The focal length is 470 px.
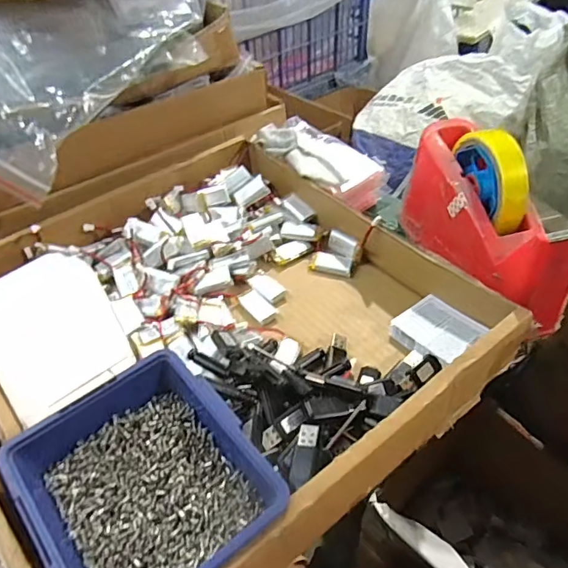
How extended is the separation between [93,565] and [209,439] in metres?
0.09

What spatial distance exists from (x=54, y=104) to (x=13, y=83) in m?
0.04

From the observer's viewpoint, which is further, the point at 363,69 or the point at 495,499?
the point at 363,69

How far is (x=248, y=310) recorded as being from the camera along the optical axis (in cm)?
43.0

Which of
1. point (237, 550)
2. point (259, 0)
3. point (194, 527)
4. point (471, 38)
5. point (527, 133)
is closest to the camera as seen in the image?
point (237, 550)

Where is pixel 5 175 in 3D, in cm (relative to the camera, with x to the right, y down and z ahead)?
(-23.6, -9.1, 41.7)

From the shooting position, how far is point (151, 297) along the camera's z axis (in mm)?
438

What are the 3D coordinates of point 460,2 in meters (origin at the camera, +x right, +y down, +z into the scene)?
(0.753, -1.184, 2.084)

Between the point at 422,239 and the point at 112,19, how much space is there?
0.37 meters

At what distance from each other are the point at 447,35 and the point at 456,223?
1.33 metres

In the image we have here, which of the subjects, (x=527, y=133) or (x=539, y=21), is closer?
(x=527, y=133)

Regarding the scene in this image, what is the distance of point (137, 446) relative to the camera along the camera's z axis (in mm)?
312

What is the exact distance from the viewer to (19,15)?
1.492ft

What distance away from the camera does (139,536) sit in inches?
10.79

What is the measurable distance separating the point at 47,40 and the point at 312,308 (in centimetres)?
33.9

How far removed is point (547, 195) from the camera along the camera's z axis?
1107 millimetres

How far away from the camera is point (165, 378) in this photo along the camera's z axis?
33.1 cm

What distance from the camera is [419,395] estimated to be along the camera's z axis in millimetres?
309

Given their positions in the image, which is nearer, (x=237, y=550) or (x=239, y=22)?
(x=237, y=550)

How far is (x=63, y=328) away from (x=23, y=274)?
0.07 meters

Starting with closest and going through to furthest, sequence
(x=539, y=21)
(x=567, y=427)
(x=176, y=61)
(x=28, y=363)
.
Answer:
(x=28, y=363) → (x=176, y=61) → (x=567, y=427) → (x=539, y=21)

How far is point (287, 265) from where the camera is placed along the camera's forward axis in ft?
1.58

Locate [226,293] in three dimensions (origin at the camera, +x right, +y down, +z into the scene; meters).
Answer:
(-0.053, 0.010, 0.443)
